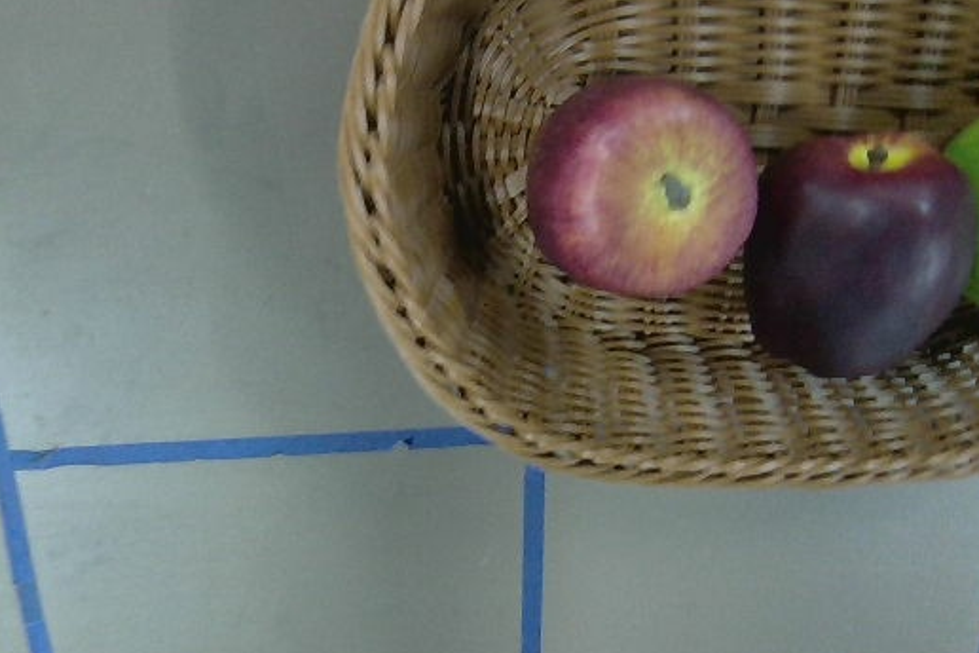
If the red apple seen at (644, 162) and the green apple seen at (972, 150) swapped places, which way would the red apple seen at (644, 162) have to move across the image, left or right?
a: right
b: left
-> a
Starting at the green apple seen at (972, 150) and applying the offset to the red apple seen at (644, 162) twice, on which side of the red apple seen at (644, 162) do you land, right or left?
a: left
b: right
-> a
